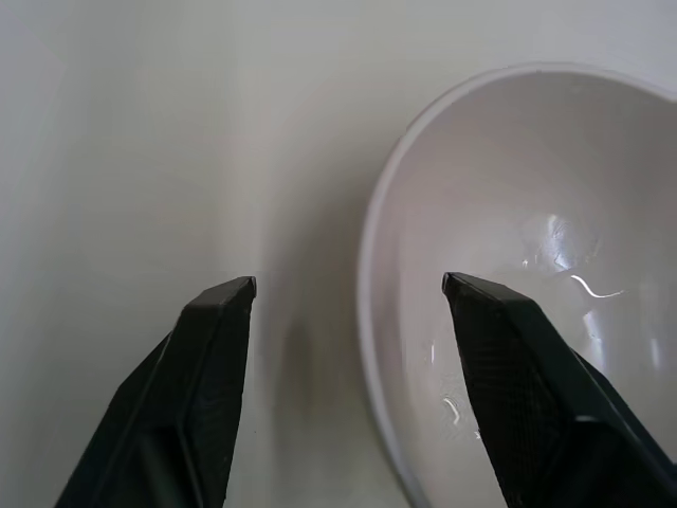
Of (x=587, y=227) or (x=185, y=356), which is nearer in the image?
(x=185, y=356)

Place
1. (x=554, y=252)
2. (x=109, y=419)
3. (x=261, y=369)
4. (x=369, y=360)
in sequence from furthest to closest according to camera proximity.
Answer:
(x=554, y=252), (x=261, y=369), (x=369, y=360), (x=109, y=419)

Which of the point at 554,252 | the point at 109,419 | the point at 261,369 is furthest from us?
the point at 554,252

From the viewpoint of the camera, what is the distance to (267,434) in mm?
113

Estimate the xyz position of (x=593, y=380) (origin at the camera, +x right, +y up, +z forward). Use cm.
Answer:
(3.9, -1.9, 6.2)

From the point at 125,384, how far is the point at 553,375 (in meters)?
0.065

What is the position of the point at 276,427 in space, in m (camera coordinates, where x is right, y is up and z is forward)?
(-0.015, -0.047, 0.113)

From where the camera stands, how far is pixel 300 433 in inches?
4.48

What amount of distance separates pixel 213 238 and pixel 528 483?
104mm

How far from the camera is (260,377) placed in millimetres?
116

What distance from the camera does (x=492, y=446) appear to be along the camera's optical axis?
7.8 cm

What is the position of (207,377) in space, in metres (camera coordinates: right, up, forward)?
(-0.020, -0.019, 0.065)

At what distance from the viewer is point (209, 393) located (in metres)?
0.066

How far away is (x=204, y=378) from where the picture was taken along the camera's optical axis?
2.52 inches

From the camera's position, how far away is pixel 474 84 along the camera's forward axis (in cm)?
9.9

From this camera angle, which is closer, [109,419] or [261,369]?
[109,419]

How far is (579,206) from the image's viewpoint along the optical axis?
145mm

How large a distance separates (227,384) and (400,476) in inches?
1.63

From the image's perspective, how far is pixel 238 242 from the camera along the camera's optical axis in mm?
132

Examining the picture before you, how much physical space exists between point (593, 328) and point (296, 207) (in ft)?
0.389

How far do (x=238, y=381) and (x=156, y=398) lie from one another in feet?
0.077

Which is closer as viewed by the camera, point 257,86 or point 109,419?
point 109,419

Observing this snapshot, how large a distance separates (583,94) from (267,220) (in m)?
0.100
